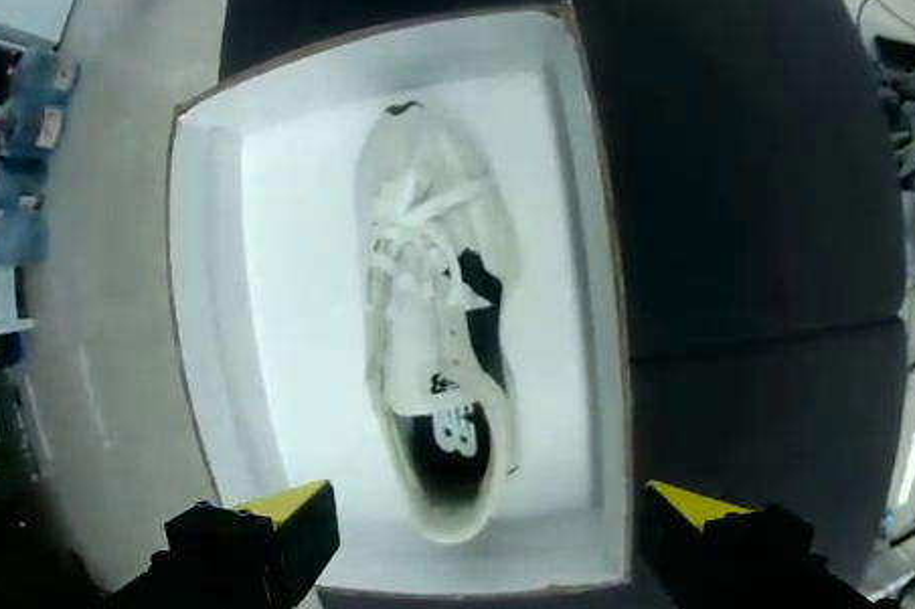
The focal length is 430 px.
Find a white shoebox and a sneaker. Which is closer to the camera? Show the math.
White shoebox: pixel (270, 302), depth ≈ 33.4 cm
Sneaker: pixel (440, 247), depth ≈ 24.1 cm
Comparison: 24.1 < 33.4
Closer to the camera: sneaker
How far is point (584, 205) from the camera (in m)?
0.26
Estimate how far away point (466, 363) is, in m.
0.23
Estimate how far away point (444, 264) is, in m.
0.24
